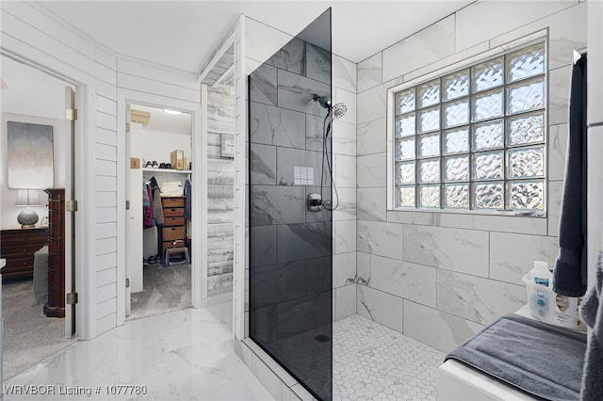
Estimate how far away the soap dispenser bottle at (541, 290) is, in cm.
137.6
